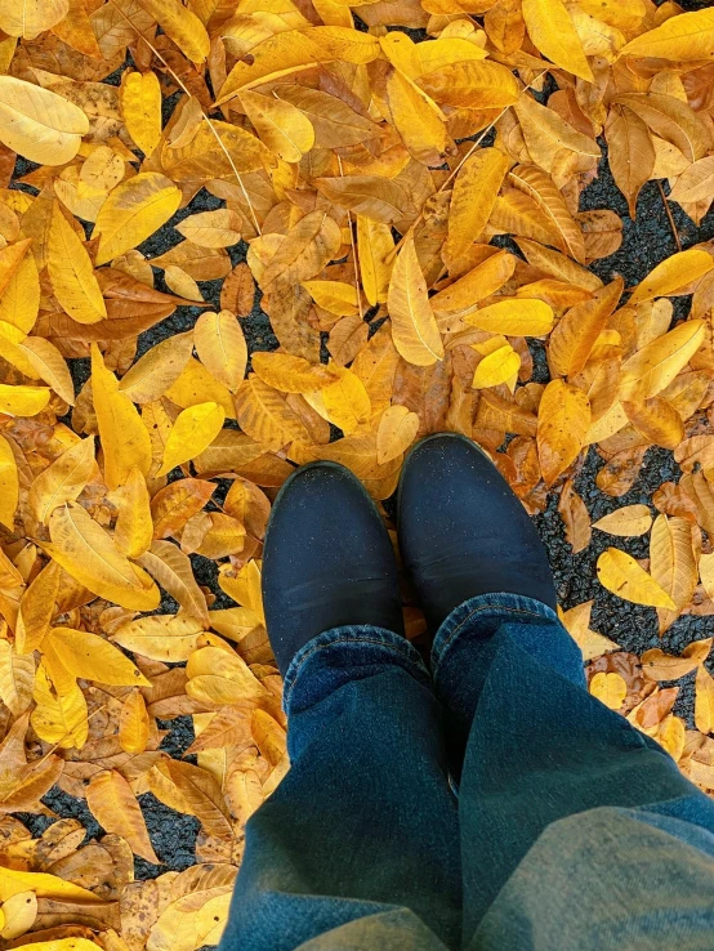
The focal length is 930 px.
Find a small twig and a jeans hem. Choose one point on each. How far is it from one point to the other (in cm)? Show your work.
Small twig: pixel (467, 157), depth ≈ 69.7 cm
Jeans hem: pixel (357, 643), depth ≈ 68.4 cm
Difference across the image ≈ 37.1 cm
Depth difference = 69.7 - 68.4 = 1.3 cm
Straight-line distance = √(difference across the image² + depth difference²) = √(37.1² + 1.3²) = 37.1 cm
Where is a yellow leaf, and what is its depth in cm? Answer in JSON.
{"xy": [298, 56], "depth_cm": 66.4}
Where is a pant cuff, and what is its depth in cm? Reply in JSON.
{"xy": [347, 661], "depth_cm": 67.9}
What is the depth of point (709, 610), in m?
0.775
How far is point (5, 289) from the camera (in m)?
0.679
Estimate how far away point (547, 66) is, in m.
0.687
